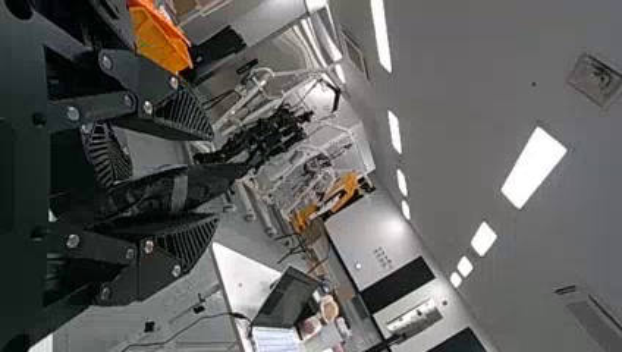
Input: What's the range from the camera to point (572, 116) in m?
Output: 2.17 m
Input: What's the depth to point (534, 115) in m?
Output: 2.49 m
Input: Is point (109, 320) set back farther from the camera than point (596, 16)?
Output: no
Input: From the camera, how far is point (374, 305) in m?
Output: 7.96 m
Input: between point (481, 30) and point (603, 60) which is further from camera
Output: point (481, 30)
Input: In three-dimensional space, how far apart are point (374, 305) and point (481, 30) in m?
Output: 7.02 m
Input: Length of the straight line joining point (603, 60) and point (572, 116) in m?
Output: 0.47 m
